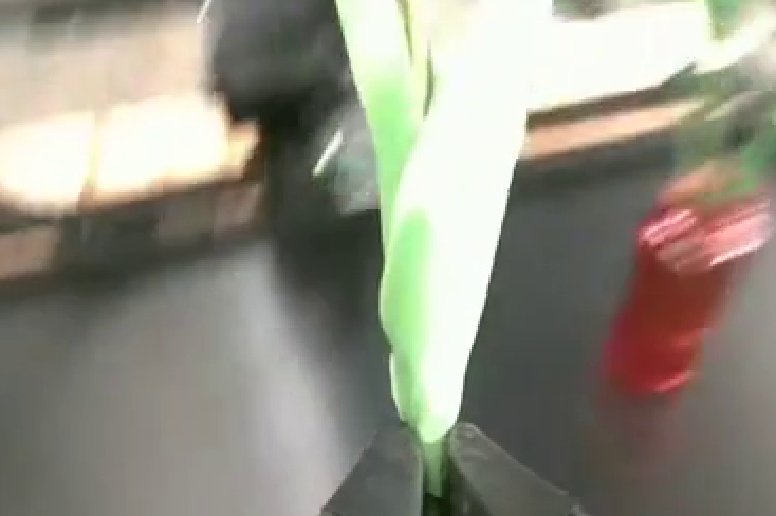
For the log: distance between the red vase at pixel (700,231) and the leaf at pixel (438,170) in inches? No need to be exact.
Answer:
10 in
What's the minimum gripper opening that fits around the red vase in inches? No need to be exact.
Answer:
2 in
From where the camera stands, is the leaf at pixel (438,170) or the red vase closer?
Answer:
the leaf
